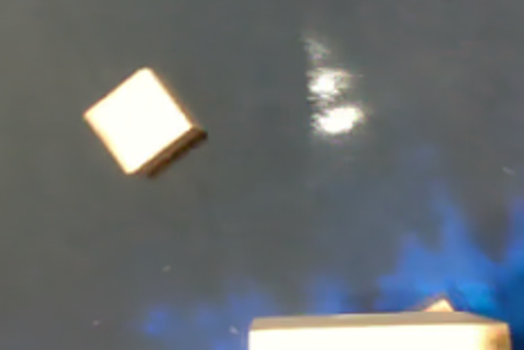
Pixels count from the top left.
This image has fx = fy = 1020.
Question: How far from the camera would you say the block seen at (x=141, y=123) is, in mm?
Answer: 392mm

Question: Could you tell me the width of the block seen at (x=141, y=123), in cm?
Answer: 3.2cm

